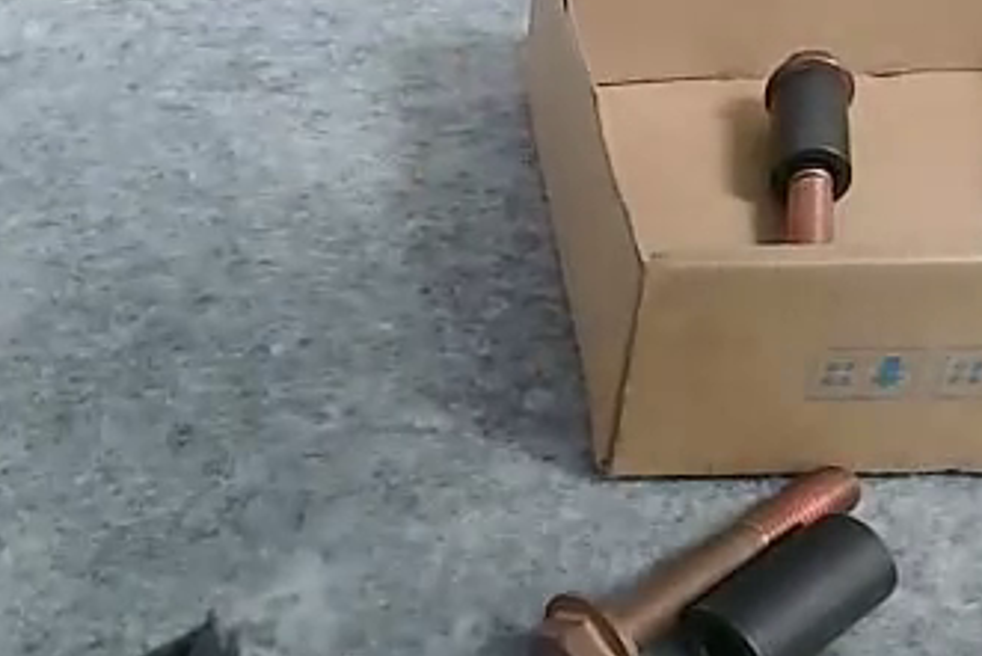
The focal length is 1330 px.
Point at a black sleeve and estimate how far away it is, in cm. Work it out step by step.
Location: (787, 607)
Endpoints: (756, 560), (822, 647)
Size in pixels = sqrt((822 - 756)^2 + (647 - 560)^2) = 109 px
Physical size ≈ 1.7 cm
Depth = focal length * physical size / size in pixels = 1330 * 1.7 / 109 = 20.7 cm
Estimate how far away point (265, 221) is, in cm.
32.7
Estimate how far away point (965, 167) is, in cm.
32.2
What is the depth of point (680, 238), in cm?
30.7
